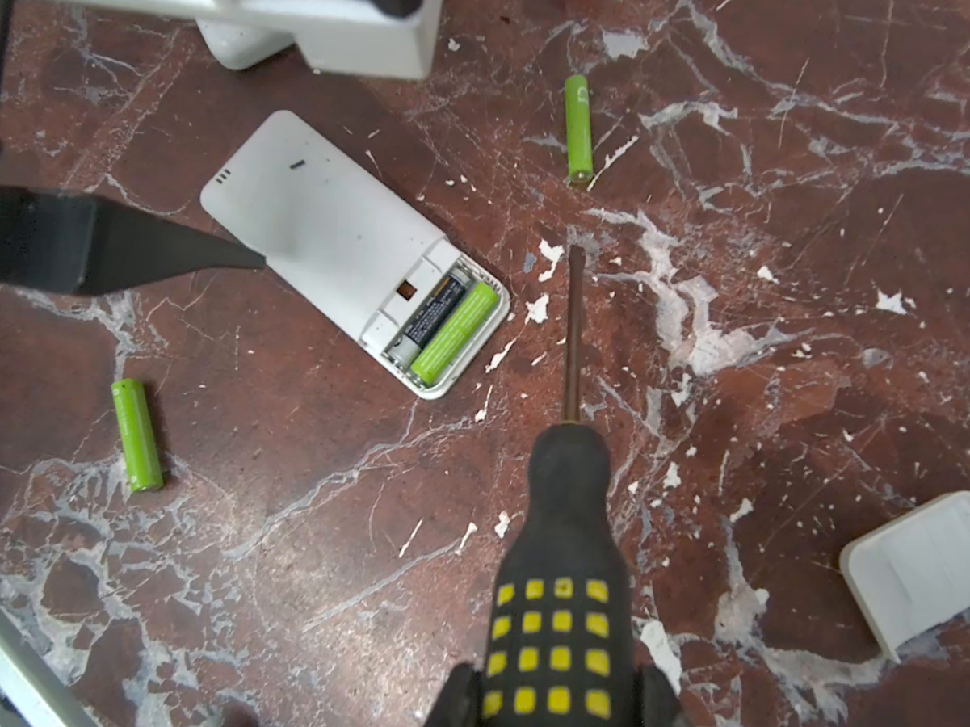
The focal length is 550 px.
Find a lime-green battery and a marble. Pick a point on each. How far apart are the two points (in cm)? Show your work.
Lime-green battery: at (141, 452), depth ≈ 21.5 cm
Marble: at (943, 109), depth ≈ 23.6 cm
Gap in the image plane ≈ 35.8 cm
Depth gap = 23.6 - 21.5 = 2.1 cm
Distance = √(gap in the image plane² + depth gap²) = √(35.8² + 2.1²) = 35.9 cm
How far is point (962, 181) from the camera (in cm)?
22.9
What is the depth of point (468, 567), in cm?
20.9
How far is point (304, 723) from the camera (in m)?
0.200
